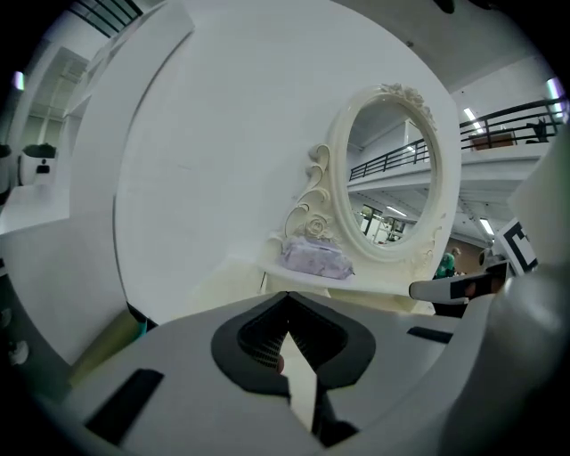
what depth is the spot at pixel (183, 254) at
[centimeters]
It's 42.4 centimeters away.
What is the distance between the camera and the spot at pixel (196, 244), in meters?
The camera is 0.418 meters from the spot at pixel (196, 244).
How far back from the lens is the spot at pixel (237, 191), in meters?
The depth is 0.391 meters.
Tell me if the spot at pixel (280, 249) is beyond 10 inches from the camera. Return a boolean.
true
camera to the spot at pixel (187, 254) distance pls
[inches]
Approximately 16.7 inches.
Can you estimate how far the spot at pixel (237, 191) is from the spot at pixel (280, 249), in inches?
Somewhere around 8.6 inches.
